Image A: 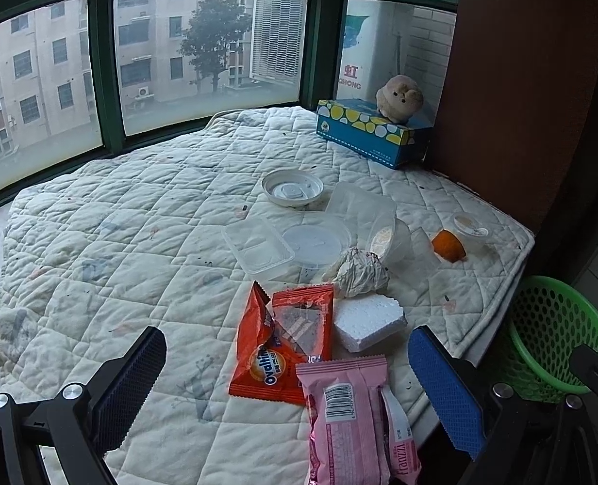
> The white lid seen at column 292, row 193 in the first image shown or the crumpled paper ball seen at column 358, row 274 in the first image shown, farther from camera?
the white lid
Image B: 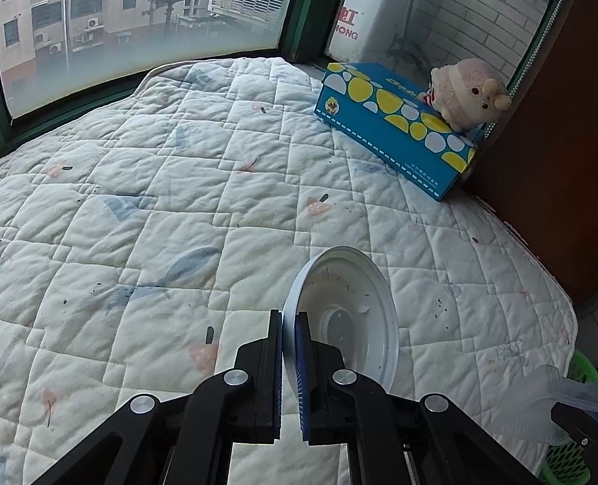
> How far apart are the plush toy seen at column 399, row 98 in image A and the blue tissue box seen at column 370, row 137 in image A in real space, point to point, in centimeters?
~10.4 cm
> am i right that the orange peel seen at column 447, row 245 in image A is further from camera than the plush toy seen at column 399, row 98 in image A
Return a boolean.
false
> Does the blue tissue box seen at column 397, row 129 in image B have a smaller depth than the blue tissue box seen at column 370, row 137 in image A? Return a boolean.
true
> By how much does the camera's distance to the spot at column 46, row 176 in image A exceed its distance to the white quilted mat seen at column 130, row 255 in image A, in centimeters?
~13.6 cm
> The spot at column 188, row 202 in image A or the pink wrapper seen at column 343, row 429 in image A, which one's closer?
the pink wrapper seen at column 343, row 429 in image A
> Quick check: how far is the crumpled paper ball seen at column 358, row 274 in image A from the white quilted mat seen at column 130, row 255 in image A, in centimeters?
~27.4 cm
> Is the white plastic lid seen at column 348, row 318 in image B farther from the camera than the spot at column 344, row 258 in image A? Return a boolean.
false
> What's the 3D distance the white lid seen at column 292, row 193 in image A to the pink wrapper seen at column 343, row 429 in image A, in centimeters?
~34.8 cm
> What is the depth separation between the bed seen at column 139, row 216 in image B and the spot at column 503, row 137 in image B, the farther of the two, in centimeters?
~9.5 cm
